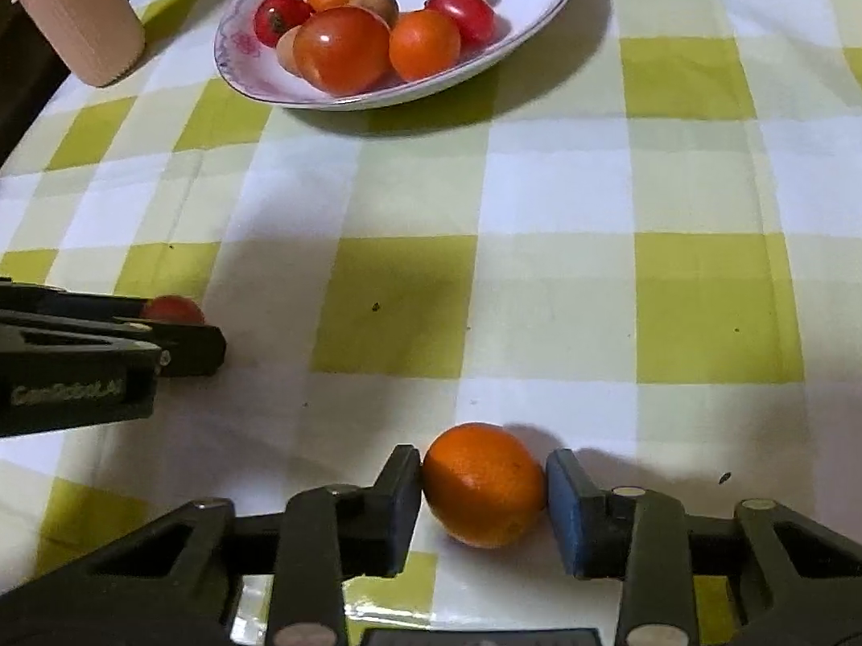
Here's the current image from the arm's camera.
Query: What's the grasp width for the small orange at (481, 481), in inches?
Result: The real-world width of the small orange at (481, 481) is close to 1.1 inches.
Query: Need the closer of the cloth at (745, 224) and the small orange at (481, 481) to the camera.
Result: Of the two, the cloth at (745, 224) and the small orange at (481, 481), the one nearest the camera is the small orange.
